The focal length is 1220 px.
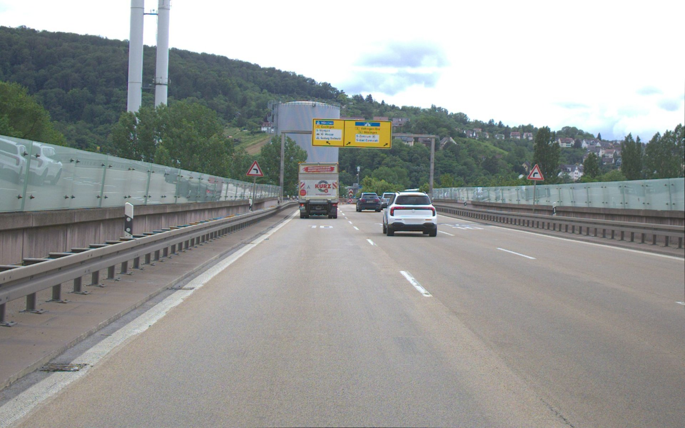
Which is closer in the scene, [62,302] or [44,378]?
[44,378]

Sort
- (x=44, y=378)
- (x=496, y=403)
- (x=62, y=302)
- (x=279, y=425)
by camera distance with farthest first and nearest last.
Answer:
(x=62, y=302), (x=44, y=378), (x=496, y=403), (x=279, y=425)

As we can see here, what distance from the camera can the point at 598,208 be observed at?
50.9m

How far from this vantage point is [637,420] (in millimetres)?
8445

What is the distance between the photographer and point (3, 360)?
34.6 feet

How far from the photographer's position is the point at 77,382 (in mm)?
9980

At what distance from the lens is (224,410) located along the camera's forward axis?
8.61 meters

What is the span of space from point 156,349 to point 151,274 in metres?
9.55

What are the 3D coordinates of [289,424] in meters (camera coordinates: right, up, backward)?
(-0.34, -1.43, -8.17)

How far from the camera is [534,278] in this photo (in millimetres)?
23499

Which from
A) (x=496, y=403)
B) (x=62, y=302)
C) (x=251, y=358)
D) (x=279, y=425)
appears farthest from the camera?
(x=62, y=302)

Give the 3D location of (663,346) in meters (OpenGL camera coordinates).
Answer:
(3.37, -1.42, -12.78)

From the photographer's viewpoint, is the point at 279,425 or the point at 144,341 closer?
the point at 279,425

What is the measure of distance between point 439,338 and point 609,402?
13.7ft

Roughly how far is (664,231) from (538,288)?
1651 cm

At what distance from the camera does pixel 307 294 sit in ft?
62.0

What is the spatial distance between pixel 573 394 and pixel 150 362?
384cm

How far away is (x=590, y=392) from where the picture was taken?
9648mm

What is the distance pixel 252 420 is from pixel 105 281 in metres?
10.1

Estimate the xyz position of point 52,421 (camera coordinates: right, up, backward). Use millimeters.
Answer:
(-1925, -1406, -8182)

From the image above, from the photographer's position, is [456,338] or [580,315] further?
[580,315]

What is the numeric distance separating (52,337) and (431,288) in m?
9.10

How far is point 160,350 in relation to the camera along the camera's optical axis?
470 inches
